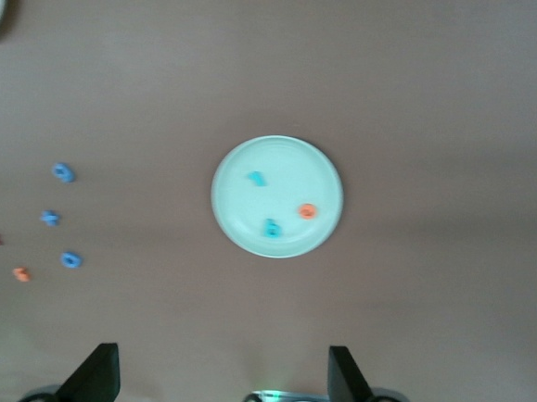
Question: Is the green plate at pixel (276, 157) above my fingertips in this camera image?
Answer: yes

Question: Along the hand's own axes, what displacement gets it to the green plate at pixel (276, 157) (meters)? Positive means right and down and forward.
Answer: 0.055, -0.117, 0.406

